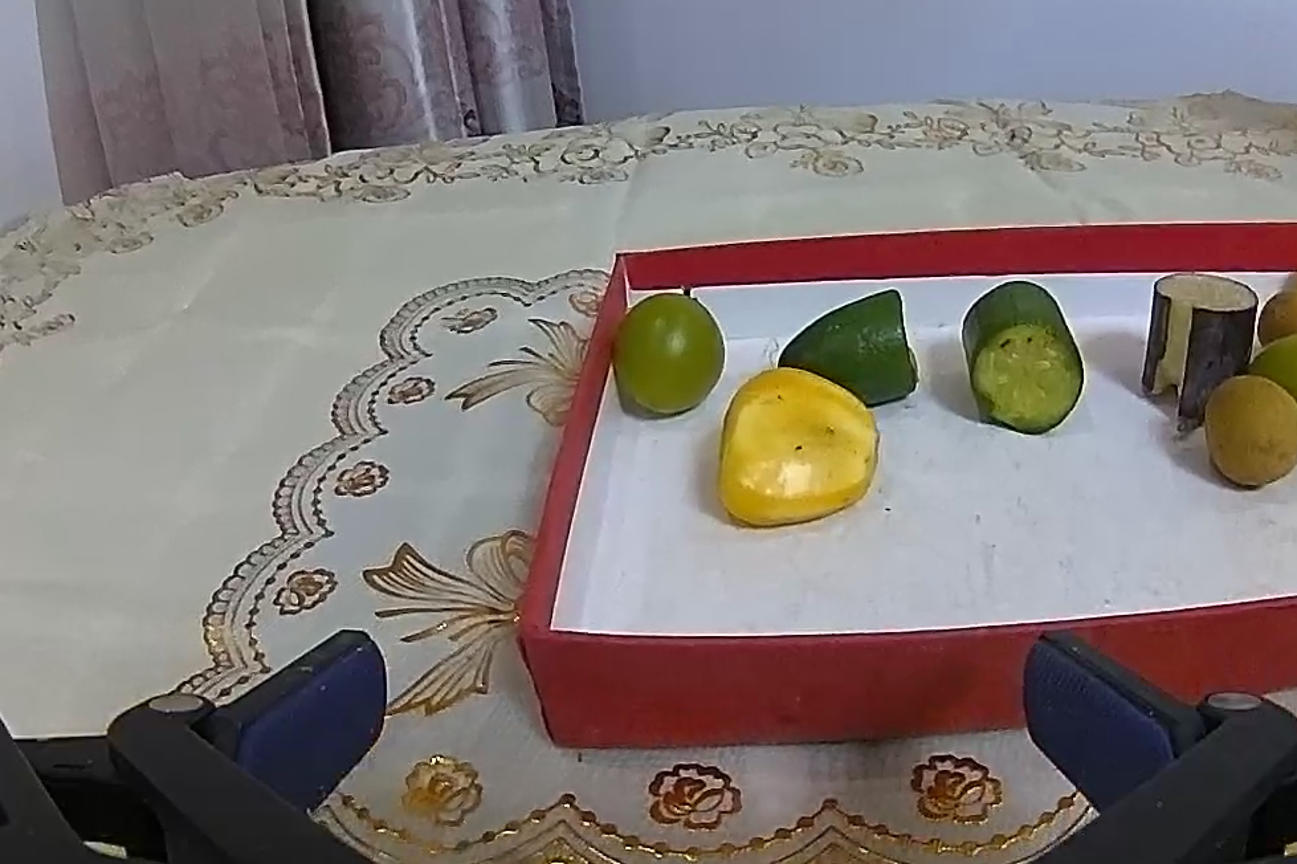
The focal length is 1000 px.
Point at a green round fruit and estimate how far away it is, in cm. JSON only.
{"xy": [667, 342], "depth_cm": 29.3}
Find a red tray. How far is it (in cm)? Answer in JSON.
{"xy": [652, 683], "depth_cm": 18.3}
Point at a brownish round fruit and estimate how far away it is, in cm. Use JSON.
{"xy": [1256, 426], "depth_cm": 23.8}
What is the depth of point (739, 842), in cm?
17.8
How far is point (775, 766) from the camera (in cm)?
19.3
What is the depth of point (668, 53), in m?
1.258
